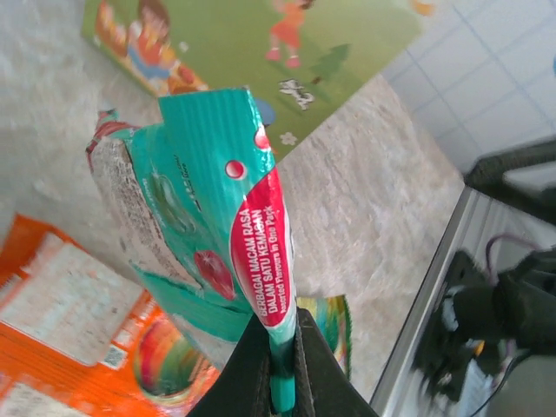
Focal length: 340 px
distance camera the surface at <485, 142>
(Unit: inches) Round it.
23 inches.

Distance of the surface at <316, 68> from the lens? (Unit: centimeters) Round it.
22 centimeters.

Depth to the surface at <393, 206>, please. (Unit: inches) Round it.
18 inches.

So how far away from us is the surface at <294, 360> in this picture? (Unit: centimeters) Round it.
8 centimeters.

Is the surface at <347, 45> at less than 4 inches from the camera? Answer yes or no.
No.

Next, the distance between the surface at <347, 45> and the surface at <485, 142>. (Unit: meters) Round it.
0.51 meters.

